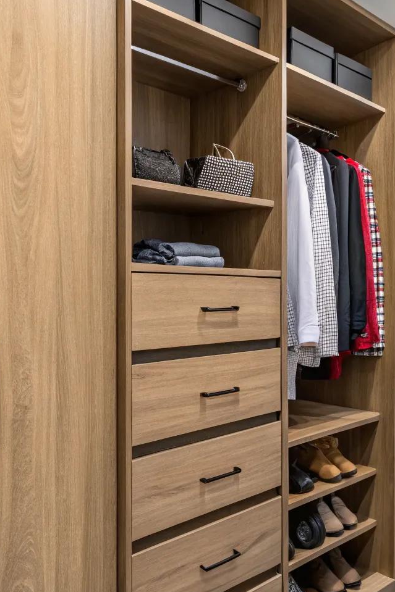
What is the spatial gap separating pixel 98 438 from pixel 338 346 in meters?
1.13

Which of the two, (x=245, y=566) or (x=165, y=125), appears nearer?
(x=245, y=566)

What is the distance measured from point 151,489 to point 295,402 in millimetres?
1256

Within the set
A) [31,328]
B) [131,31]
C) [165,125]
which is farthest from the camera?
[165,125]

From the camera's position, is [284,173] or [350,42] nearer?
[284,173]

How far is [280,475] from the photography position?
70.8 inches

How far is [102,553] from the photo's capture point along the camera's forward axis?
54.2 inches

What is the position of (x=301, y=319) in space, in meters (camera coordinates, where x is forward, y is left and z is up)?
(1.92, -0.39, -0.09)

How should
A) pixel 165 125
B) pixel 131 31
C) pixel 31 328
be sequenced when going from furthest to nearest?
pixel 165 125 > pixel 131 31 > pixel 31 328

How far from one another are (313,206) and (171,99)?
705mm

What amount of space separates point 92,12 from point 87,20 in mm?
30

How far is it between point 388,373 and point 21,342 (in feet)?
5.43

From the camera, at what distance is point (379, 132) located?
2356 millimetres

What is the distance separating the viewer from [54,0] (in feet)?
4.33

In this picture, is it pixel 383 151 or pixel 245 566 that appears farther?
pixel 383 151

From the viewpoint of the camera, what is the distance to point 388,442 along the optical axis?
89.9 inches

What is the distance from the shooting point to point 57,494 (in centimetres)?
130

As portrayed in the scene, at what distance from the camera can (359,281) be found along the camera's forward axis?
219 cm

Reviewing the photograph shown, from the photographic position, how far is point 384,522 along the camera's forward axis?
7.53 ft

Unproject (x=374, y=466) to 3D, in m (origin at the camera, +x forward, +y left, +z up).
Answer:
(2.34, -0.81, -0.78)

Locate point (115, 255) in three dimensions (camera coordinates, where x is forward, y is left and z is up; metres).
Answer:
(1.43, 0.22, 0.11)

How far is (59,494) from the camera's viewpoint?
4.28 ft

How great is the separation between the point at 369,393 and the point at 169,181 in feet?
4.57
